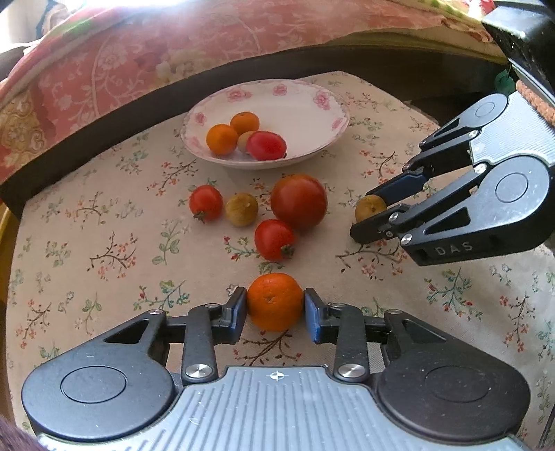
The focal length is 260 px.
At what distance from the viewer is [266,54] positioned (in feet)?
1.05

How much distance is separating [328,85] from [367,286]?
0.32 metres

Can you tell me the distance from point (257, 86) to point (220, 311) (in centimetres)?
30.0

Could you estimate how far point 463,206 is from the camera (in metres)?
0.10

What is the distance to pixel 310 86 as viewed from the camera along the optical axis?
0.29m

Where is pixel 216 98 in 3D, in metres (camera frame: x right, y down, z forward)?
(-0.076, -0.172, 0.291)

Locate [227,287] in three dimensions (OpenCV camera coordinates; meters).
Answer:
(-0.035, 0.038, 0.178)

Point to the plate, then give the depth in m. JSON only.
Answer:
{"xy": [323, 104], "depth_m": 0.278}

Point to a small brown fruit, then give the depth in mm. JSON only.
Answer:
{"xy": [368, 210], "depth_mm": 180}

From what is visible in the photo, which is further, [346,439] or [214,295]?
[214,295]

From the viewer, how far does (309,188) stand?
0.597 feet

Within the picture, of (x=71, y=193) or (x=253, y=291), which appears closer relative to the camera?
(x=253, y=291)

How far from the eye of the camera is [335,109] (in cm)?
25.9

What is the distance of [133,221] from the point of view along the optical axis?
0.22 metres

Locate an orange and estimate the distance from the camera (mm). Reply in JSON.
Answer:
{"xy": [275, 301], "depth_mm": 134}

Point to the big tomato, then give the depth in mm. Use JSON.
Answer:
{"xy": [298, 201], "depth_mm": 177}

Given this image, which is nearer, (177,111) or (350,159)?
(350,159)

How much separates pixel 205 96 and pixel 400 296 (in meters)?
0.35

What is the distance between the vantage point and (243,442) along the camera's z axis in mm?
39

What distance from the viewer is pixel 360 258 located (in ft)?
0.61

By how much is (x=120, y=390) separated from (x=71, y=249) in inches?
9.05
